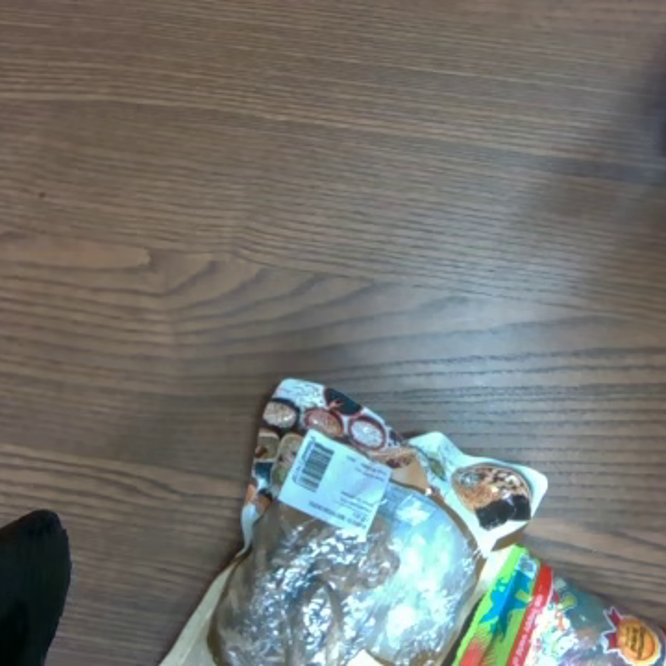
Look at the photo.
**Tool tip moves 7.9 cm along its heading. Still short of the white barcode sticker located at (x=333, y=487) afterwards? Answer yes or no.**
Yes.

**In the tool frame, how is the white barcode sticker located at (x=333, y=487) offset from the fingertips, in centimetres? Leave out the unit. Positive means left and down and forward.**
(2.2, 13.2, 16.9)

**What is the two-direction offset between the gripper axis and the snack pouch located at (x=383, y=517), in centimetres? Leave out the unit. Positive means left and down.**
(-0.3, 14.3)

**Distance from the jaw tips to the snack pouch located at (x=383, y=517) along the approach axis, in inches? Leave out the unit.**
6.3

